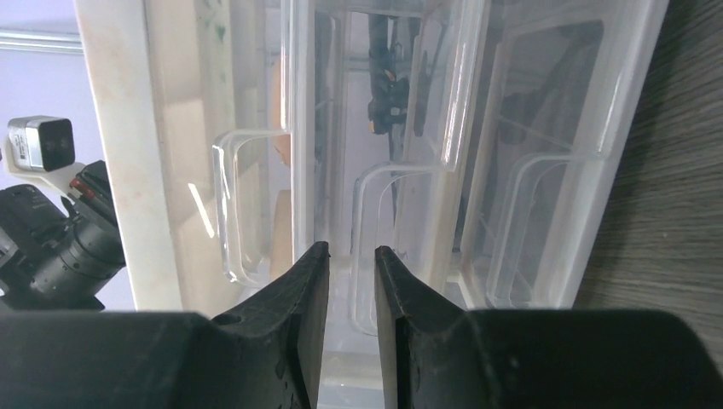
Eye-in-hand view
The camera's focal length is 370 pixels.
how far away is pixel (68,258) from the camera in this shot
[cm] 32.6 cm
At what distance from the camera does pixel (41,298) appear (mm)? 331 mm
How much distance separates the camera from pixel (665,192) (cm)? 15.2 cm
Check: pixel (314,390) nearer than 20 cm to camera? Yes
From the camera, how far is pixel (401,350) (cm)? 6.2 cm
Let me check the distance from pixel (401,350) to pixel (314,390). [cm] 5.1 cm
